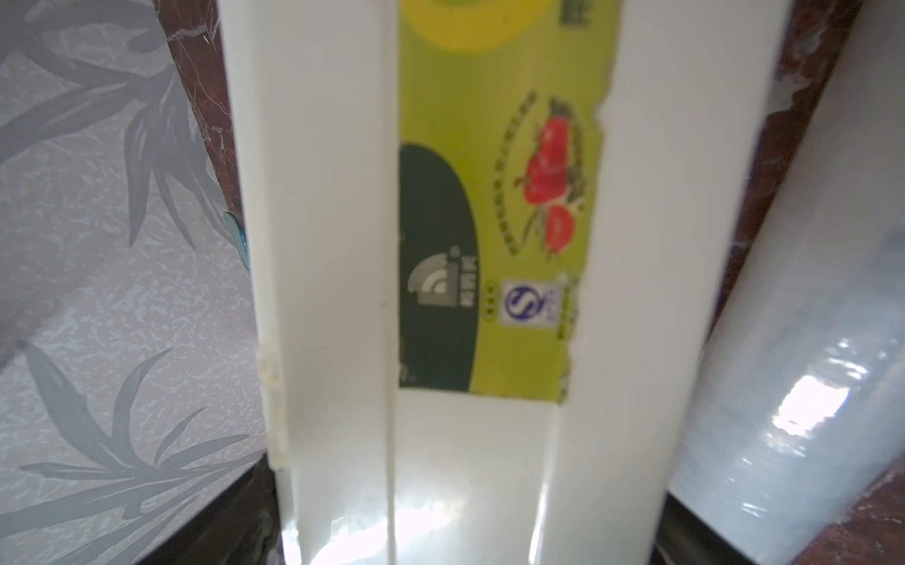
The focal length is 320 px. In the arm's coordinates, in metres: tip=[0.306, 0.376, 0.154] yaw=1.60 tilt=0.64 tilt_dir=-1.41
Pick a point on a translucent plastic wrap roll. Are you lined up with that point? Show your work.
Translucent plastic wrap roll: at (796, 424)
Where the gripper would land, going straight down: (566, 306)
Offset right in the image ≈ 0.089 m
Offset up in the image ≈ -0.009 m
Image right, in the arm's axes = (cos(yaw), sin(yaw)) = (cos(1.60), sin(1.60)) = (-0.029, 1.000)
Image up, in the arm's axes = (-sin(yaw), cos(yaw)) = (-1.000, -0.029)
Move = offset right · image right + offset up · image up = 0.089 · (-0.029, 1.000) + (-0.009) · (-1.000, -0.029) = (0.006, 0.089) m
Target = tip + move = (0.306, 0.376) + (0.006, 0.089) = (0.312, 0.465) m
Length of the move = √(0.006² + 0.089²) = 0.089 m
Lined up (within 0.02 m)? 0.089 ≥ 0.02, so no
